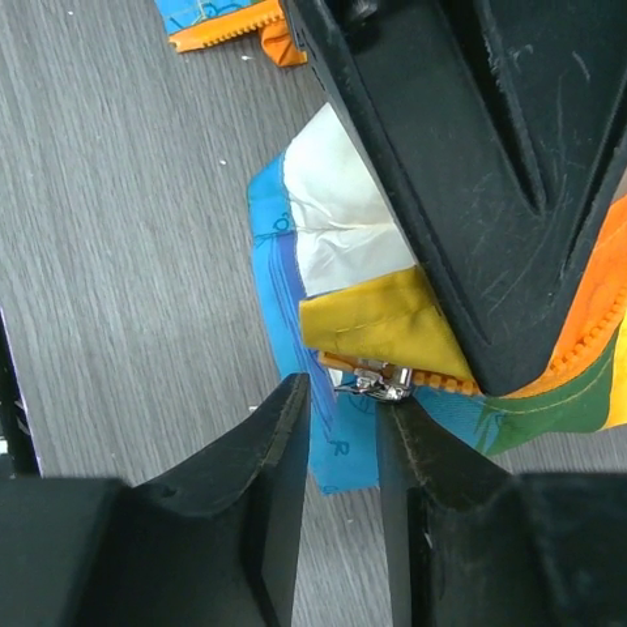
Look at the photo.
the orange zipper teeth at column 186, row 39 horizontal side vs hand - left
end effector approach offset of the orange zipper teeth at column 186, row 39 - 17.2 cm
